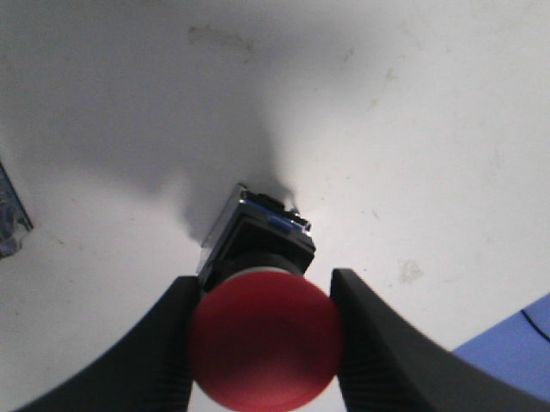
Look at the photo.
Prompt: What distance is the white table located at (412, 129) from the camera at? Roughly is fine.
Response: The camera is 18 centimetres from the white table located at (412, 129).

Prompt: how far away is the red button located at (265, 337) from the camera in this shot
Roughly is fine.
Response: That's 10 centimetres.

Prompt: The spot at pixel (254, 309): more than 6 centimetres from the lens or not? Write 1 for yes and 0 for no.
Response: 1

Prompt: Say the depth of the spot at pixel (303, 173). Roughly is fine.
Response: 18 centimetres.

